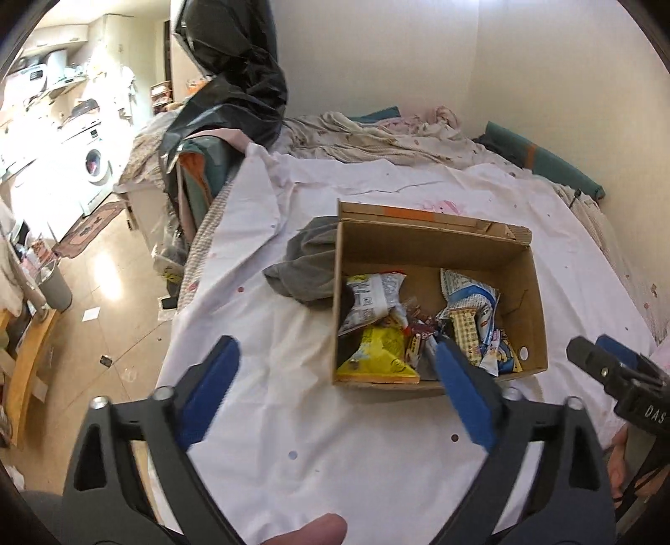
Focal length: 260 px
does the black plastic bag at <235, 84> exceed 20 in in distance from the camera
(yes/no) yes
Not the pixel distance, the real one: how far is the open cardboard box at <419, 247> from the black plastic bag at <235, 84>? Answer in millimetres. 889 mm
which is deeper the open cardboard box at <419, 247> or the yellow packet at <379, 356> the open cardboard box
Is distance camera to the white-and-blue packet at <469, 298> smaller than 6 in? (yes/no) no
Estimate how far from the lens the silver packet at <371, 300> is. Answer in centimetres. 29 cm
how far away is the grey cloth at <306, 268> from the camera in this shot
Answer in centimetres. 41 cm
